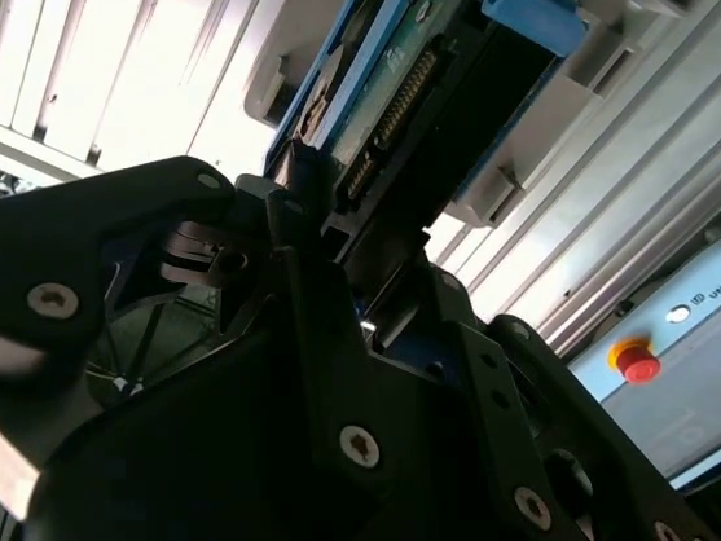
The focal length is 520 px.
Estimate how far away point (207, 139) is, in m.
0.372
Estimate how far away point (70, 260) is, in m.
0.076
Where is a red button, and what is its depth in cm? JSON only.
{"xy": [638, 365], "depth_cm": 40.4}
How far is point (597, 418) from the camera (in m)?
0.098
